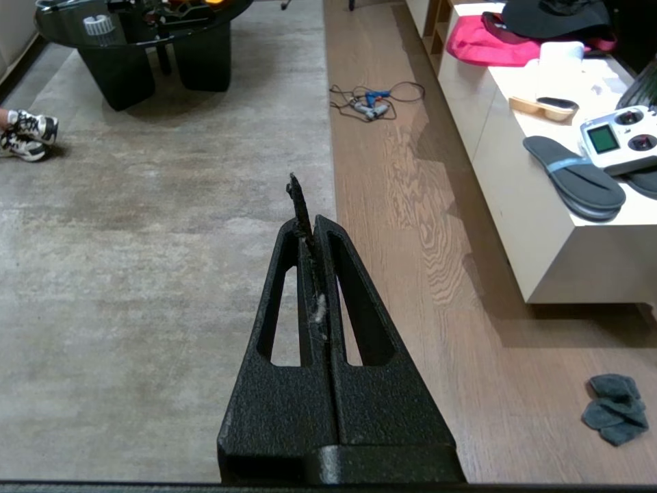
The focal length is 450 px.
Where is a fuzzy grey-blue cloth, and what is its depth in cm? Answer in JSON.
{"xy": [615, 416], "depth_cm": 101.9}
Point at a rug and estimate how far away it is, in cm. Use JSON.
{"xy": [46, 363], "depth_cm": 123.2}
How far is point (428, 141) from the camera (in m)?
1.775
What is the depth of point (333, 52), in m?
2.300
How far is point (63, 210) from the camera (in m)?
1.633
